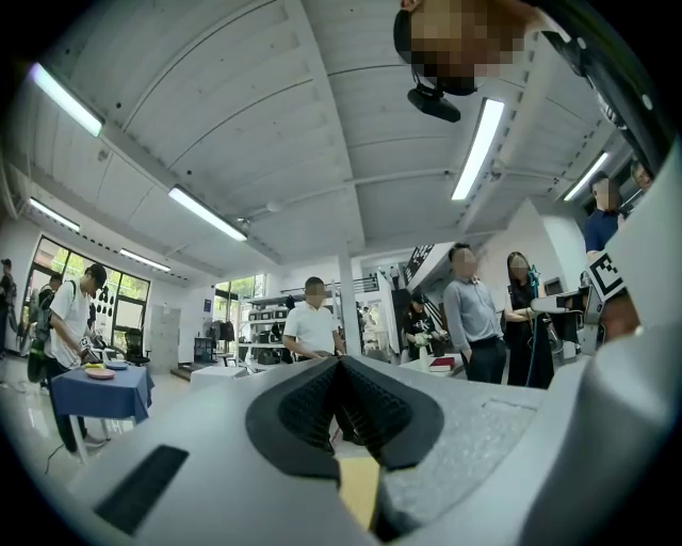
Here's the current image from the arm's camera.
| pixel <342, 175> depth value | 5.1 ft. |
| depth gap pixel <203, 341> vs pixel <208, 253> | 3.7 ft. |
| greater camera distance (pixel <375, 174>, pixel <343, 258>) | Pixel <343, 258>. |
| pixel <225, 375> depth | 5.3 ft. |
